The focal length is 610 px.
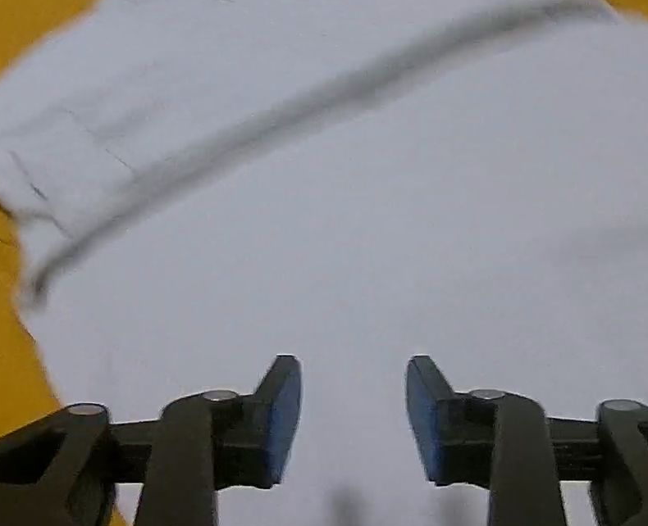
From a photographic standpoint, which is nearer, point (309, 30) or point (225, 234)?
point (225, 234)

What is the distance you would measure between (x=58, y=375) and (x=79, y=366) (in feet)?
0.035

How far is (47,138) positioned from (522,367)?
328mm

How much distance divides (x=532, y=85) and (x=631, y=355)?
0.206 m

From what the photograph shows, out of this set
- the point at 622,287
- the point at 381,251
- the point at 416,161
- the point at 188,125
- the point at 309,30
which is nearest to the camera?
the point at 622,287

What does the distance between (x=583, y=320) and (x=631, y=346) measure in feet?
0.074

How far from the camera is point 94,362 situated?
253 mm

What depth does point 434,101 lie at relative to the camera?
0.359m

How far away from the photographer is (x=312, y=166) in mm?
323

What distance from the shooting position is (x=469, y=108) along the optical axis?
348 millimetres

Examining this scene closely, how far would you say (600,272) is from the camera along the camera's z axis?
0.803 ft

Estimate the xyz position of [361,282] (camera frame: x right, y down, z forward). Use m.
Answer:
(0.016, 0.008, 0.264)

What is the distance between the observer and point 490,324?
0.780 feet

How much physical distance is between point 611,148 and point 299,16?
270 millimetres

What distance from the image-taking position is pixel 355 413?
227 millimetres

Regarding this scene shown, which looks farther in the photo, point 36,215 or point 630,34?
point 630,34

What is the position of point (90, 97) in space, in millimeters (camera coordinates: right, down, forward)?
(-169, -117, 404)

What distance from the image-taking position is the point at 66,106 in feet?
1.305

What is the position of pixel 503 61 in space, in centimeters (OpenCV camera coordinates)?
(12.1, -13.6, 38.5)

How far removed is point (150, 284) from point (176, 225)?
0.040m

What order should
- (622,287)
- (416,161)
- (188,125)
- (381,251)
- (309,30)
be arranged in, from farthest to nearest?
1. (309,30)
2. (188,125)
3. (416,161)
4. (381,251)
5. (622,287)

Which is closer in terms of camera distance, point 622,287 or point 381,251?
point 622,287

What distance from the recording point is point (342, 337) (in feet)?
0.815
